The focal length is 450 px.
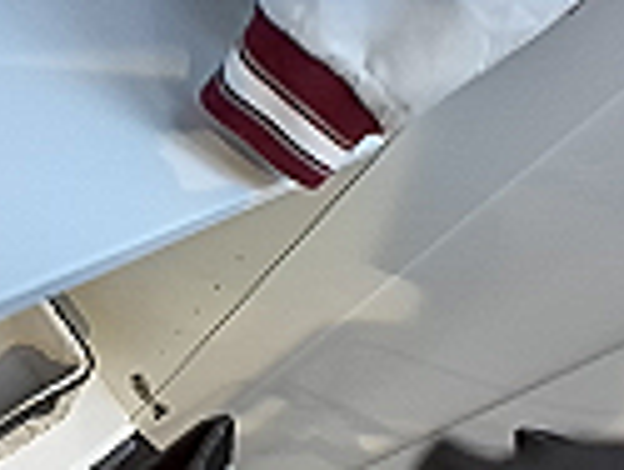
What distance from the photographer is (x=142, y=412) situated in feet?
2.75

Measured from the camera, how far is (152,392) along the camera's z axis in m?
0.80

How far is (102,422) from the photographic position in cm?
82.0

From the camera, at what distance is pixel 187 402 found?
2.502ft
